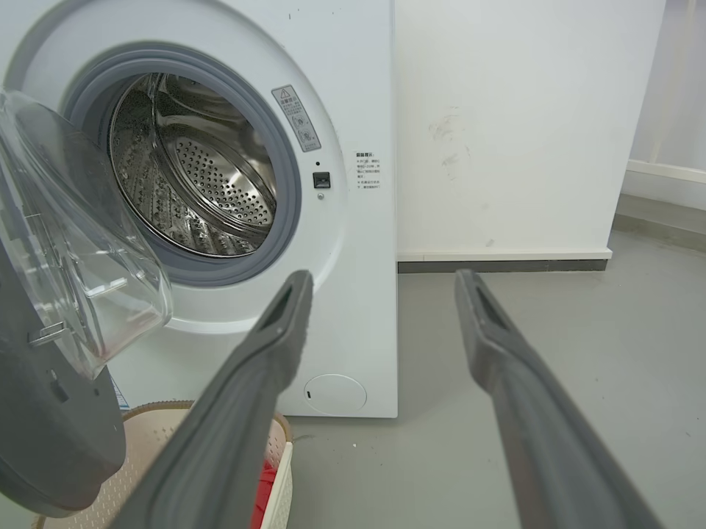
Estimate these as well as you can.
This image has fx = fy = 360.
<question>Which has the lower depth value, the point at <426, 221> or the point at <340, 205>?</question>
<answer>point at <340, 205></answer>
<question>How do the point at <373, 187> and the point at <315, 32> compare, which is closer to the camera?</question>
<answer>point at <315, 32></answer>
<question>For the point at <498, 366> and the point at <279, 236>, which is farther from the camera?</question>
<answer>point at <279, 236></answer>
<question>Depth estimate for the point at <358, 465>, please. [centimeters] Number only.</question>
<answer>64.3</answer>
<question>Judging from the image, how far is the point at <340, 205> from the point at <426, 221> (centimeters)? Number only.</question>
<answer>64.6</answer>
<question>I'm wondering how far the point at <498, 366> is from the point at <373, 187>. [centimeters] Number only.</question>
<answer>40.7</answer>
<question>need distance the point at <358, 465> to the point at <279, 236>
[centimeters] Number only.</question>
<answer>42.7</answer>
